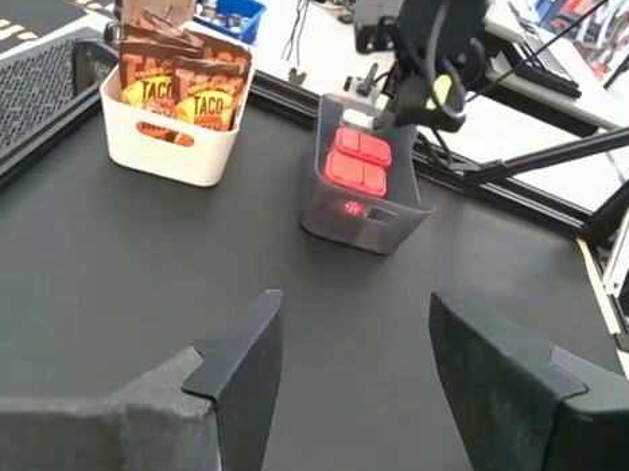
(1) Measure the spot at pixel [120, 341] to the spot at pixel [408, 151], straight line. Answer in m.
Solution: Around 0.401 m.
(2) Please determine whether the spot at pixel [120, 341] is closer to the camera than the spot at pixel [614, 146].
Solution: Yep.
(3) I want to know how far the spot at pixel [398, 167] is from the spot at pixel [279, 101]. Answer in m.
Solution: Around 0.222 m.
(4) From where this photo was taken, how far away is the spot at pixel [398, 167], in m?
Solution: Around 0.553 m.
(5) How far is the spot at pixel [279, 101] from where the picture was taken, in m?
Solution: Around 0.658 m.
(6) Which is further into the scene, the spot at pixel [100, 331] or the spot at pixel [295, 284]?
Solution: The spot at pixel [295, 284].
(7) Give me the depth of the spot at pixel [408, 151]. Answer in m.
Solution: Around 0.564 m.
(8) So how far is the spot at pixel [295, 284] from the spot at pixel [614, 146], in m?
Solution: Around 0.485 m.
